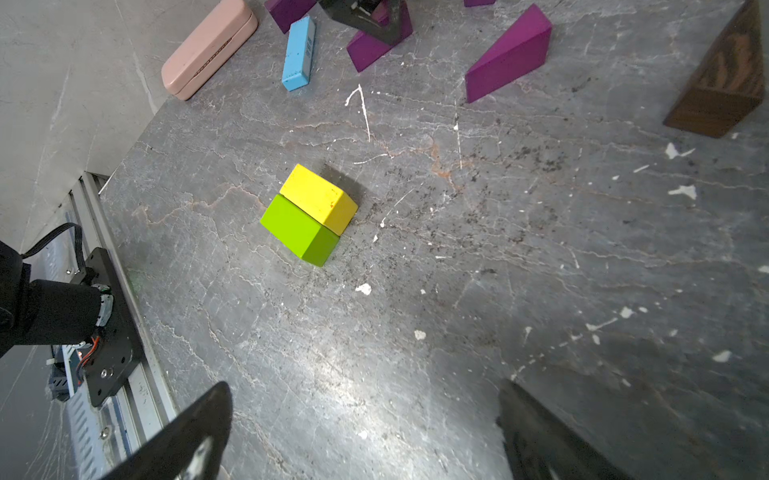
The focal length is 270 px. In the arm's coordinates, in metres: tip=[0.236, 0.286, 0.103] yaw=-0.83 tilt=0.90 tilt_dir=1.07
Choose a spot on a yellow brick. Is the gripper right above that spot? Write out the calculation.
Yellow brick: at (313, 194)
Going straight down, the gripper lands at: (425, 375)
Error right in the picture ≈ -0.075 m
Error up in the picture ≈ 0.123 m
Picture right, in the arm's axes = (cos(yaw), sin(yaw)) = (cos(-0.83), sin(-0.83)) = (0.675, -0.738)
Picture up, in the arm's axes = (-sin(yaw), cos(yaw)) = (0.738, 0.675)
Move = error right × picture right + error up × picture up = -0.075 × (0.675, -0.738) + 0.123 × (0.738, 0.675) = (0.040, 0.138) m
New position = tip + move = (0.236, 0.286) + (0.040, 0.138) = (0.276, 0.424) m
Distance to move = √(0.040² + 0.138²) = 0.144 m
Lined up (within 0.02 m)? 0.144 ≥ 0.02, so no
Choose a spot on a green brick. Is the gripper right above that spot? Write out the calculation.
Green brick: at (308, 239)
Going straight down, the gripper lands at: (425, 375)
Error right in the picture ≈ -0.077 m
Error up in the picture ≈ 0.086 m
Picture right, in the arm's axes = (cos(yaw), sin(yaw)) = (cos(-0.83), sin(-0.83)) = (0.675, -0.738)
Picture up, in the arm's axes = (-sin(yaw), cos(yaw)) = (0.738, 0.675)
Move = error right × picture right + error up × picture up = -0.077 × (0.675, -0.738) + 0.086 × (0.738, 0.675) = (0.011, 0.115) m
New position = tip + move = (0.236, 0.286) + (0.011, 0.115) = (0.247, 0.401) m
Distance to move = √(0.011² + 0.115²) = 0.116 m
Lined up (within 0.02 m)? 0.116 ≥ 0.02, so no
